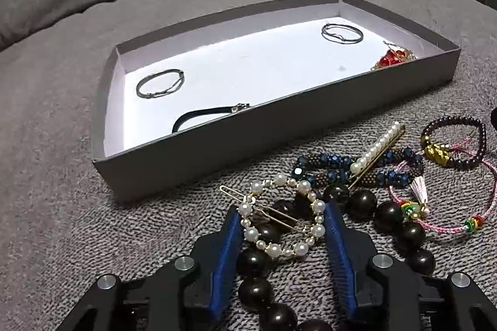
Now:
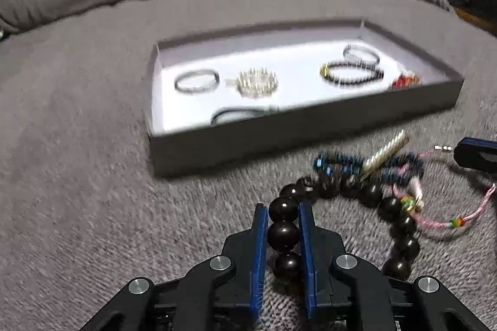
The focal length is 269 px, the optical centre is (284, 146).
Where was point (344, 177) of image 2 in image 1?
[330, 185]
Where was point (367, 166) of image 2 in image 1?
[357, 168]
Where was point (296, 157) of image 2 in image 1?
[270, 166]
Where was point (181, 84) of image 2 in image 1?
[143, 89]
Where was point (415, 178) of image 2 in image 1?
[418, 177]
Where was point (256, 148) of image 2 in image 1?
[221, 161]
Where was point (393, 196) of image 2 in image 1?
[391, 202]
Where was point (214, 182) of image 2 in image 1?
[178, 207]
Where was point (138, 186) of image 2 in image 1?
[98, 219]
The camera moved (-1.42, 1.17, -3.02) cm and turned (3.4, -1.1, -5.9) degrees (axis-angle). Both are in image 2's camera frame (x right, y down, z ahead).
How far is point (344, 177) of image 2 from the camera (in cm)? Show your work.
In image 1: (330, 185)
Lens distortion: small
Corrected for the turn = (330, 185) rotated by (-3.4, 1.1, 5.9) degrees = (331, 206)
Disparity in y = 206 - 177 = 29 px
Pixels from centre = 206 - 146 = 60 px
Depth = (focal length * move down - pixels from centre * move ahead) / disparity = (269 * 1.17 - 60 * (-3.02)) / 29 = (314.73 - (-181.2)) / 29 = 495.93 / 29 = 17.1 cm
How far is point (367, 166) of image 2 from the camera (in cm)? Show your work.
In image 1: (357, 168)
Lens distortion: small
Corrected for the turn = (357, 168) rotated by (-3.4, 1.1, 5.9) degrees = (360, 192)
Disparity in y = 192 - 166 = 26 px
Pixels from centre = 192 - 146 = 46 px
Depth = (focal length * move down - pixels from centre * move ahead) / disparity = (269 * 1.17 - 46 * (-3.02)) / 26 = (314.73 - (-138.92)) / 26 = 453.65 / 26 = 17.4 cm
